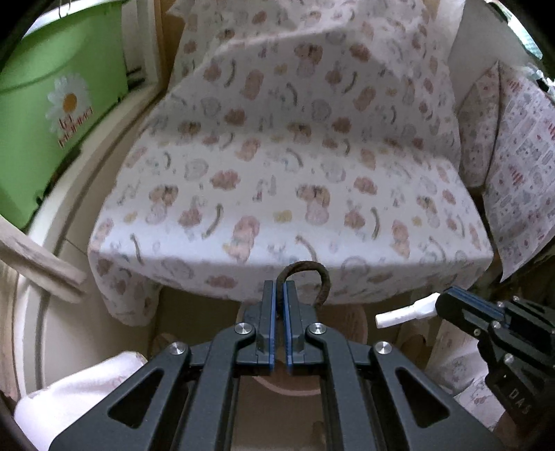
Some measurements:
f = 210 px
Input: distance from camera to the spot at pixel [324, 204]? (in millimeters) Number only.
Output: 223
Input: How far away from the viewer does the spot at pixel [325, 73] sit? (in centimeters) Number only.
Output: 23.0
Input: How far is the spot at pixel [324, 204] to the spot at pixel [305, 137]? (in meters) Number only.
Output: 0.123
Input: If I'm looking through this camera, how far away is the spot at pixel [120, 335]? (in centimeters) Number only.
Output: 31.0
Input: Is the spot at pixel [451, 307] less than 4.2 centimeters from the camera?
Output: no
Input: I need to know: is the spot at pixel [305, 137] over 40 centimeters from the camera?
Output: no
